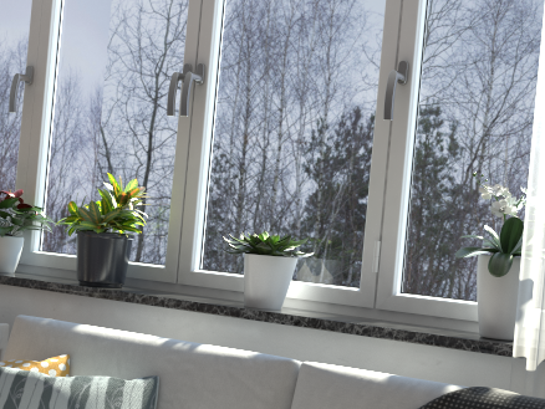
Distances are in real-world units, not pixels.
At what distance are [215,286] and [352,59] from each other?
2.84ft

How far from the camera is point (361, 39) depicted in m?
3.44

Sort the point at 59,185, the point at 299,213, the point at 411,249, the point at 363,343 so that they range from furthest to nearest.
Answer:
1. the point at 59,185
2. the point at 299,213
3. the point at 411,249
4. the point at 363,343

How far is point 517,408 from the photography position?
2470 mm

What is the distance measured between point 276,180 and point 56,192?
0.98 metres

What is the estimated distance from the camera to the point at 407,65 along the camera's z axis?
10.8 feet

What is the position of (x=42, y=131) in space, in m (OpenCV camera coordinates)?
(-0.86, -0.27, 4.14)

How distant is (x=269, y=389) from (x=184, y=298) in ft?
2.30

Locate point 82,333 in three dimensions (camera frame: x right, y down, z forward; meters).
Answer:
(-0.56, 0.38, 3.22)

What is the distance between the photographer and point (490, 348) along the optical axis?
283cm

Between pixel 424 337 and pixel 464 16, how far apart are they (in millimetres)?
975

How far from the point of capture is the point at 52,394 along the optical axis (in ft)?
9.39

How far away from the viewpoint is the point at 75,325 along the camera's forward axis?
3.28 metres

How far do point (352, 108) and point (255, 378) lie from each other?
100 cm

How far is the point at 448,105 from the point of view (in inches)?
128

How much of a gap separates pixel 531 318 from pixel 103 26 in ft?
6.73

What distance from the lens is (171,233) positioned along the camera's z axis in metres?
3.75

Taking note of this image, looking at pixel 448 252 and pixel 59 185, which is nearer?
pixel 448 252

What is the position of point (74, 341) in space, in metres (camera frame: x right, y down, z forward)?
(-0.58, 0.40, 3.21)

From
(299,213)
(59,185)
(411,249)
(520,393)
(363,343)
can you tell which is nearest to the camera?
(520,393)

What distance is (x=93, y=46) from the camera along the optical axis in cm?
407

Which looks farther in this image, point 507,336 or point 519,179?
point 519,179

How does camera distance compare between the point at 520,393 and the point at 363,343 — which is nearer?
the point at 520,393
